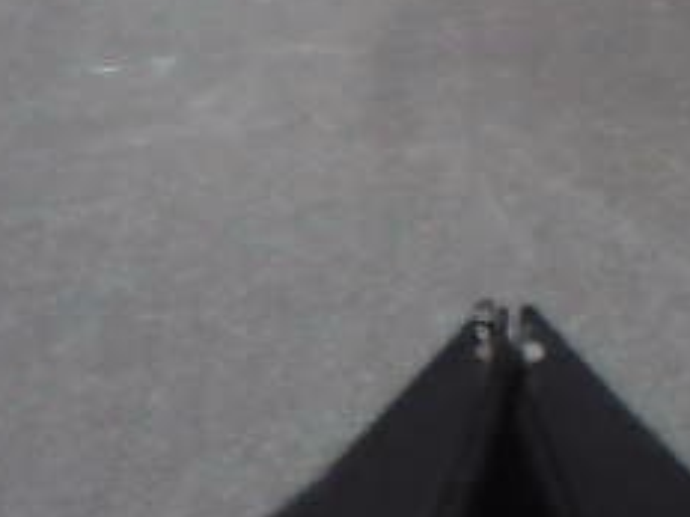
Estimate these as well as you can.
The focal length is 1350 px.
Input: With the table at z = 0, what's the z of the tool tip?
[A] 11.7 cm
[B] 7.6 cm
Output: A
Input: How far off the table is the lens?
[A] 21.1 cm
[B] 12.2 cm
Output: A
